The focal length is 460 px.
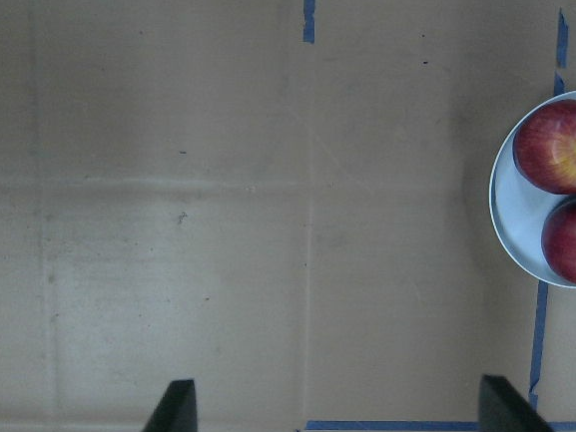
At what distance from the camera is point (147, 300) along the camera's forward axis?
44.8 centimetres

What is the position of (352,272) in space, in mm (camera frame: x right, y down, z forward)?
(63, 55, 443)

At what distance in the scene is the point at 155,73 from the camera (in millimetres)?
425

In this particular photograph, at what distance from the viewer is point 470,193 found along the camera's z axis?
434 millimetres

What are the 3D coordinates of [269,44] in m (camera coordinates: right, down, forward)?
(-0.017, -0.156, 0.422)

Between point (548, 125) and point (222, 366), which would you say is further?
point (222, 366)

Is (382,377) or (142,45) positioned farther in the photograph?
(382,377)

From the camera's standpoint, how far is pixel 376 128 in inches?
16.87

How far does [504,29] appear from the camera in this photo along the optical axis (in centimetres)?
41.8

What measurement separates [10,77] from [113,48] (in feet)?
0.32

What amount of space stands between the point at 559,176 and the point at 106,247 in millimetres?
405

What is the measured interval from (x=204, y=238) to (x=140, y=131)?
0.12 metres

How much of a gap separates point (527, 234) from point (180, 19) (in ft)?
1.25

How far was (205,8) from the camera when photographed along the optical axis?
0.42 m

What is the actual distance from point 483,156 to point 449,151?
3.3 cm

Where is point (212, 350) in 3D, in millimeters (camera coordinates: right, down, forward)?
(-74, 132, 452)

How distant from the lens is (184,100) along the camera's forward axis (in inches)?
16.83

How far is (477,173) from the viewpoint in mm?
432

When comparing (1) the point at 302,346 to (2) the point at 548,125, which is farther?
(1) the point at 302,346

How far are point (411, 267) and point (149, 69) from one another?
0.31 metres

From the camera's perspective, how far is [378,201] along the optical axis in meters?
0.44
